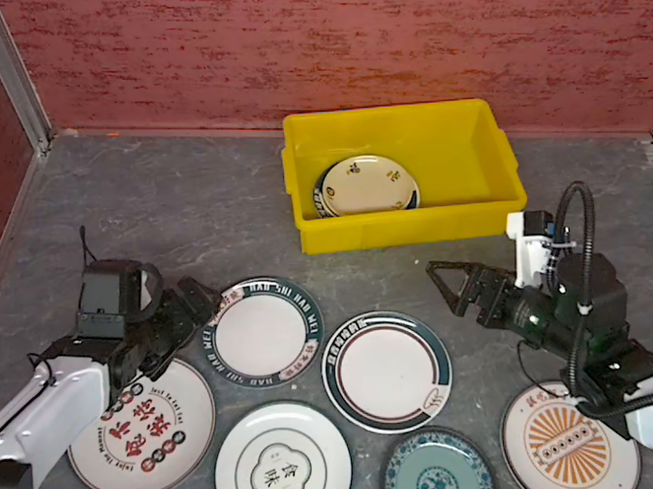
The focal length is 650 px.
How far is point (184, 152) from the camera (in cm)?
122.4
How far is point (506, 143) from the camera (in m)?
1.113
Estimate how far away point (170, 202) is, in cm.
115.3
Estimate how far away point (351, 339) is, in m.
0.962
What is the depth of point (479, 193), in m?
1.172
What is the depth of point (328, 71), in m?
1.168
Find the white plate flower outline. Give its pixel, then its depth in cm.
(283, 469), 84.3 cm
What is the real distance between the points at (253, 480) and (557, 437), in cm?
40.8
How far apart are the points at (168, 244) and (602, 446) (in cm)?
70.9
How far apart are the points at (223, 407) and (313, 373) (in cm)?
13.1
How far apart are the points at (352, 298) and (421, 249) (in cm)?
15.2
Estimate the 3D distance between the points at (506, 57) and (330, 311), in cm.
54.1
